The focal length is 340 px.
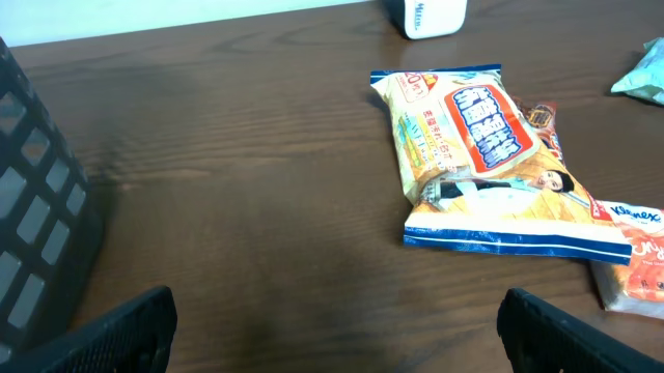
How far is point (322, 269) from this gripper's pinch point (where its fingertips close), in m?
0.146

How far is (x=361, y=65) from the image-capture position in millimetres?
421

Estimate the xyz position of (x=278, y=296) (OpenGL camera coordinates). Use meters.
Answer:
(-0.038, -0.074, -0.227)

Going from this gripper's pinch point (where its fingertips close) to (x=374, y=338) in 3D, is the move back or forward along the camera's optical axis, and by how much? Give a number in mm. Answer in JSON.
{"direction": "forward", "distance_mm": 112}

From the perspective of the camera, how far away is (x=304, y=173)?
0.301 metres

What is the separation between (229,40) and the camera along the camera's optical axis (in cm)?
47.8

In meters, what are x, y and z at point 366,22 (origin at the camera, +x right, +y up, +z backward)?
(0.048, 0.247, -0.503)

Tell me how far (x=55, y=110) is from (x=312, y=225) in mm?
341

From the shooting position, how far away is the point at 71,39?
49.6cm

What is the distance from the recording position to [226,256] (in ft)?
0.815

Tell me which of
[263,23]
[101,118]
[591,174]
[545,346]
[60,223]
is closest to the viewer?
[545,346]

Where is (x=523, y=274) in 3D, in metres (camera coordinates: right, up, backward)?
(0.130, -0.060, -0.231)

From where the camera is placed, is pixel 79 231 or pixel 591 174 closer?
pixel 79 231

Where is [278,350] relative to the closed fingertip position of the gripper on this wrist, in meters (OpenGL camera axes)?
(-0.033, -0.066, -0.109)

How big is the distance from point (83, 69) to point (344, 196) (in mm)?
405

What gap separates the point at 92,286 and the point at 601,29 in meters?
0.660

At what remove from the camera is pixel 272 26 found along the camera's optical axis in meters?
0.505

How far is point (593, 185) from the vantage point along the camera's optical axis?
0.281 m

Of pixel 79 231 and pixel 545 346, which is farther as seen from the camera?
pixel 79 231

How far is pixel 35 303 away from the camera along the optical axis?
0.181 metres

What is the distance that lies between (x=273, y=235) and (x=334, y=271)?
0.185ft

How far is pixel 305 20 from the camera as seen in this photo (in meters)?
0.516

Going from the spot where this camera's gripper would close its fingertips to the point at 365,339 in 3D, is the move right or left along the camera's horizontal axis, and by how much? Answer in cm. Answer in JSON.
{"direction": "right", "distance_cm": 2.0}

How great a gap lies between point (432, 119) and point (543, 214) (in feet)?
0.376

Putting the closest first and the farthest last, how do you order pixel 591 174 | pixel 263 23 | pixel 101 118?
1. pixel 591 174
2. pixel 101 118
3. pixel 263 23

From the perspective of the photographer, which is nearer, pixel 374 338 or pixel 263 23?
pixel 374 338

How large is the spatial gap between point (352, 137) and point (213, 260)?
0.171 m
